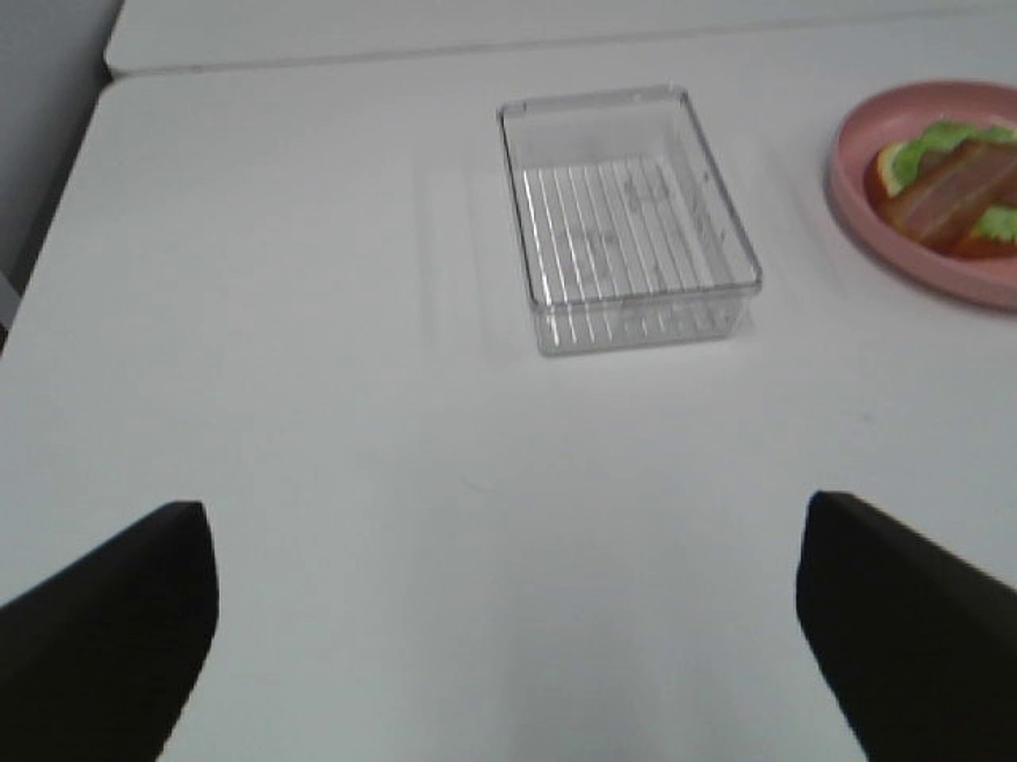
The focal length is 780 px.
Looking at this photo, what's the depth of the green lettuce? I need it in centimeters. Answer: 49.3
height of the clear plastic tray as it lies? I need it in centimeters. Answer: 4.8
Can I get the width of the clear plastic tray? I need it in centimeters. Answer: 14.0
